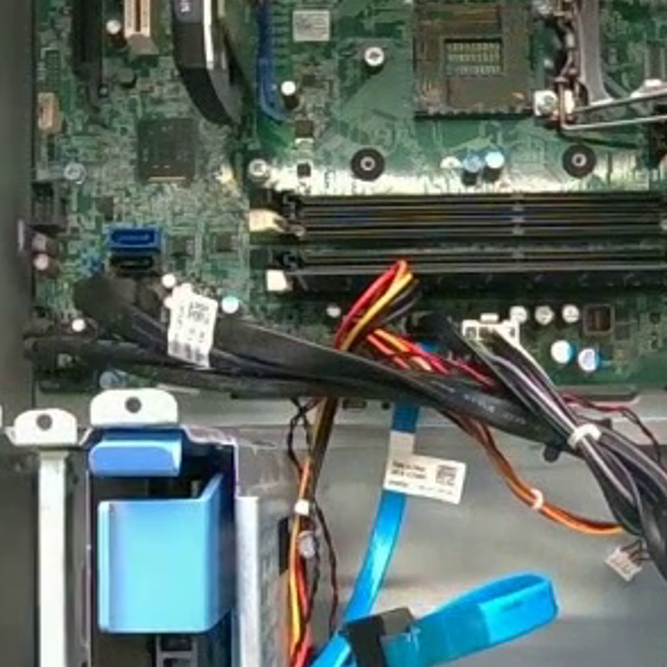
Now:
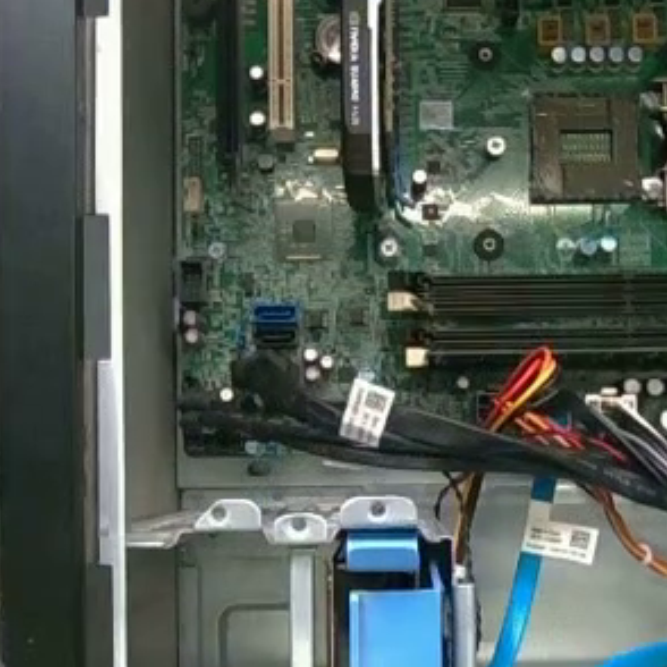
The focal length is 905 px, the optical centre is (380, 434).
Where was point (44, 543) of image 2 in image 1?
out of view
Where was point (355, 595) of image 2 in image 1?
[105, 504]
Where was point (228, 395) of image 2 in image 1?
[80, 326]
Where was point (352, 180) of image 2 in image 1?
[187, 75]
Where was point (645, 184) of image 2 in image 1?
[538, 98]
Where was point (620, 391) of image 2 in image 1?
[502, 318]
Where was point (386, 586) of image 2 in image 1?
[146, 495]
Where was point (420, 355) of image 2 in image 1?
[280, 277]
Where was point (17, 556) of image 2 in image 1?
out of view
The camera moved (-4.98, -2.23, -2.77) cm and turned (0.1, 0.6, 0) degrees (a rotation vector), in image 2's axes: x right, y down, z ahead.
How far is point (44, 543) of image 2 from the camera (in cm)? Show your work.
Match in image 1: out of view, so can't triangulate
Depth: about 18.9 cm
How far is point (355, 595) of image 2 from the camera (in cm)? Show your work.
Match in image 1: (105, 504)
Lens distortion: small
Corrected for the turn = (105, 504) rotated by (-0.1, -0.6, 0) degrees = (95, 506)
Parallax in x = 95 - 355 = -260 px
Pixels from centre = 95 - 380 = -285 px
Depth = (focal length * move right - pixels from centre * move ahead) / parallax = (905 * (-4.98) - (-285) * (-2.77)) / (-260) = (-4506.9 - 789.45) / (-260) = -5296.35 / (-260) = 20.4 cm
